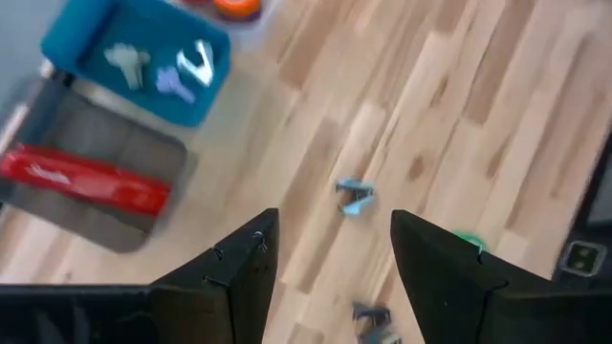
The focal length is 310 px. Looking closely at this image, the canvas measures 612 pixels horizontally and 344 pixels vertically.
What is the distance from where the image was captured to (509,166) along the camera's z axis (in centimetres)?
45.9

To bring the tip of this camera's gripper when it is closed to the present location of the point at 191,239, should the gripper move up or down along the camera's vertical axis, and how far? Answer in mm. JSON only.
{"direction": "down", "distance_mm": 67}

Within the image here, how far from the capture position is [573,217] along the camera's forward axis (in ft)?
1.53

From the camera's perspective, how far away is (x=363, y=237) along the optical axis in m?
0.43

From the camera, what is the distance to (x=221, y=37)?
1.217ft

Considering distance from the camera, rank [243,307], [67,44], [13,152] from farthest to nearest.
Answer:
[67,44]
[13,152]
[243,307]

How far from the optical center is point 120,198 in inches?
13.45

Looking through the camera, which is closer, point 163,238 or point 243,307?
point 243,307

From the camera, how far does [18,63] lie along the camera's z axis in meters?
0.40

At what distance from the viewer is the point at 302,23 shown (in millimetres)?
440

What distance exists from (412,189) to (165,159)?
1.123 ft

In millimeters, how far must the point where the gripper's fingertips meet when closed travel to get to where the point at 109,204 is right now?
327

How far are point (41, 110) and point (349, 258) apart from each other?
423 mm

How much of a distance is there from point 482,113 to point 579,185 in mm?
191

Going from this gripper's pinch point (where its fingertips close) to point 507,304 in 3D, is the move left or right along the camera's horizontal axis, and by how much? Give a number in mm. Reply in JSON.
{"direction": "right", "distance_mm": 24}

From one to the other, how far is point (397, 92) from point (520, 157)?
21.3 cm

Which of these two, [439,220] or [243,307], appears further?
[439,220]

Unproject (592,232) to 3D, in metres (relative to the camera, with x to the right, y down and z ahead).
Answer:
(0.420, 0.086, 0.452)

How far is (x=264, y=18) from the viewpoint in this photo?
17.11 inches

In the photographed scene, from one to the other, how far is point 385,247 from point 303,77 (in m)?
0.27

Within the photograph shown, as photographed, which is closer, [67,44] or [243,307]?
[243,307]

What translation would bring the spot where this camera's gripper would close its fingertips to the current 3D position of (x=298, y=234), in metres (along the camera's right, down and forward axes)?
(-0.023, 0.063, 0.314)

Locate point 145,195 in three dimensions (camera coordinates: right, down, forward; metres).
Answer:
(-0.186, 0.024, 0.353)

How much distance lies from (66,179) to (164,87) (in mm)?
148

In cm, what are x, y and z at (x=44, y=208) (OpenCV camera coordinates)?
(-27.7, 3.6, 32.1)

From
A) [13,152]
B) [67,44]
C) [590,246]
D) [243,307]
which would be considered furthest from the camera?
[590,246]

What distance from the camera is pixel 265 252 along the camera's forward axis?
8.3 cm
